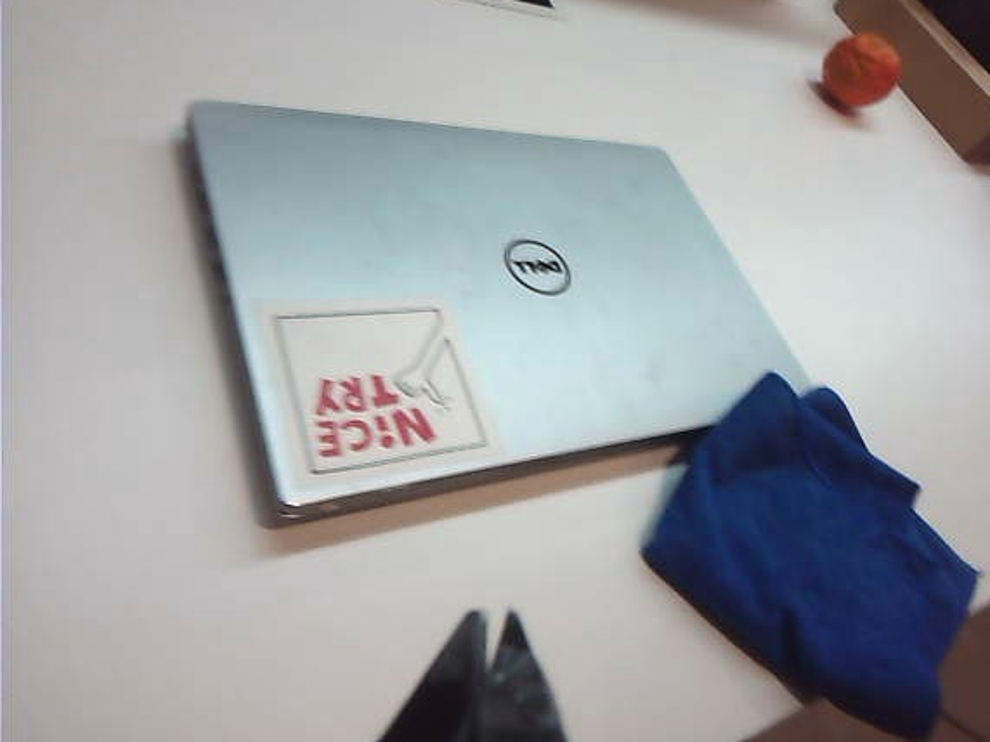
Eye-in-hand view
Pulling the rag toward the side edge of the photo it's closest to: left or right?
right
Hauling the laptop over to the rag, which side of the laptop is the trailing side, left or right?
left
